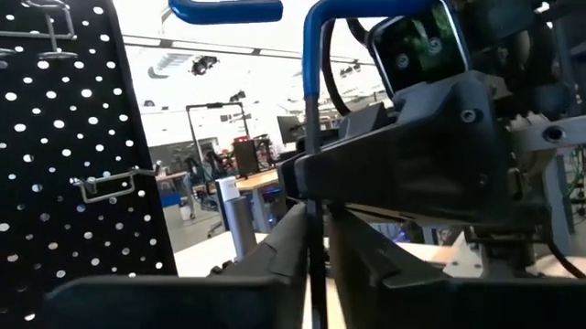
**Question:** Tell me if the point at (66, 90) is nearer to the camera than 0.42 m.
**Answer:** yep

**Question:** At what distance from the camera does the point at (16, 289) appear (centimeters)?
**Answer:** 23.9

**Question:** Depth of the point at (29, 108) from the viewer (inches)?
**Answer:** 9.8

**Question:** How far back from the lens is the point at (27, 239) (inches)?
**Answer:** 9.6

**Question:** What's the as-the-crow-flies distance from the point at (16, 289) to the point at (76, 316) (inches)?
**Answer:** 11.7

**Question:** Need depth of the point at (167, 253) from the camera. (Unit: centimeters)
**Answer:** 30.3

